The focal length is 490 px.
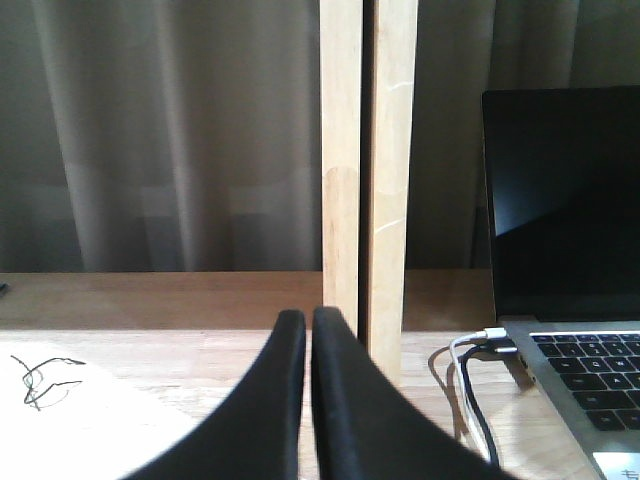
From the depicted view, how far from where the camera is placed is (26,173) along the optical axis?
24.34 inches

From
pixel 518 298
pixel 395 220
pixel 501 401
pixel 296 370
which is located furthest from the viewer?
pixel 518 298

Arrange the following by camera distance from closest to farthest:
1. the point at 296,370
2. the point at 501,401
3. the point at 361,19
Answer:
the point at 296,370, the point at 361,19, the point at 501,401

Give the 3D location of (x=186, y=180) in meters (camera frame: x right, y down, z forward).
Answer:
(-0.151, -0.048, 0.617)

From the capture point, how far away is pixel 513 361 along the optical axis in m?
0.410

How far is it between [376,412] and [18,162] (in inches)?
25.99

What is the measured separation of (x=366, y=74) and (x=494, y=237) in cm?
27.6

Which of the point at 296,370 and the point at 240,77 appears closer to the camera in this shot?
the point at 296,370

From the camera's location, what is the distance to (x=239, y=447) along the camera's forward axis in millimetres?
65

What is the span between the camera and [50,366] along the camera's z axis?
422mm

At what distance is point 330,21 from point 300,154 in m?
0.387

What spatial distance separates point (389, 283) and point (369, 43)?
0.119 meters

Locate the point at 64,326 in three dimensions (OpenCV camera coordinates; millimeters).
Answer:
(-234, 103, 480)

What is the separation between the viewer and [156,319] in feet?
1.602

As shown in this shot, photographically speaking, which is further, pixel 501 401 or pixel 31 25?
pixel 31 25

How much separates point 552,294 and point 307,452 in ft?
0.887

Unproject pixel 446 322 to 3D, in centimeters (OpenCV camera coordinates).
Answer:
(13.0, 9.7, 46.7)

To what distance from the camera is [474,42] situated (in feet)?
1.834

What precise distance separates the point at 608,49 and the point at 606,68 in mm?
21

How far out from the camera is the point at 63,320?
49.1 centimetres

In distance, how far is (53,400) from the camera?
38.1cm

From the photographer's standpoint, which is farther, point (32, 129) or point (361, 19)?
point (32, 129)

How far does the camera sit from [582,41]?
1.846ft
